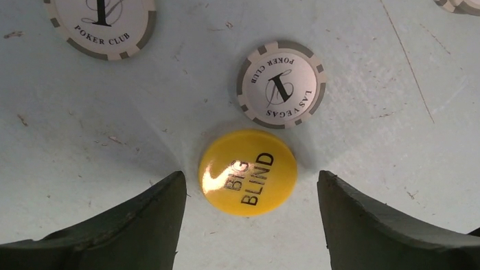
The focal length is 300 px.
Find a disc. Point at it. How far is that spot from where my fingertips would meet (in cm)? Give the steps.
Where the fingertips would meet: at (251, 177), depth ≈ 14.9 cm
Disc: at (99, 6), depth ≈ 11.1 cm
Forward = object depth - fingertip depth = 11.1 - 14.9 = -3.8 cm
Right of the fingertips ≈ -5.7 cm
Down from the fingertips ≈ -6.9 cm
Straight-line distance = √(forward² + right² + down²) = √((-3.8)² + (-5.7)² + (-6.9)²) = 9.7 cm
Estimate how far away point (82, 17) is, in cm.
11.2
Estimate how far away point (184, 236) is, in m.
0.171
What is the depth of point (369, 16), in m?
0.123
